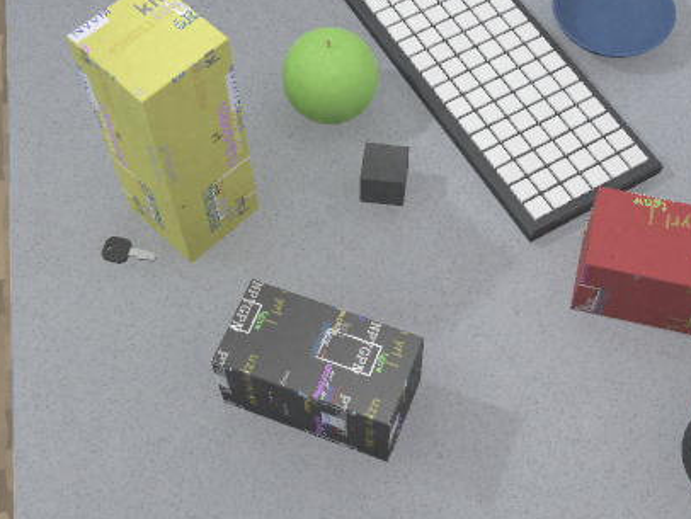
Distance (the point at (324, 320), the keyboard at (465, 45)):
0.318 m
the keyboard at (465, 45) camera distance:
0.927 m
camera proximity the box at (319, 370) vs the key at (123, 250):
The box
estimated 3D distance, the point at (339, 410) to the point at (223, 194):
0.201 m
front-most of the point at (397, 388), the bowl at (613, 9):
The point at (397, 388)
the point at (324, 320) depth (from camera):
0.738 m
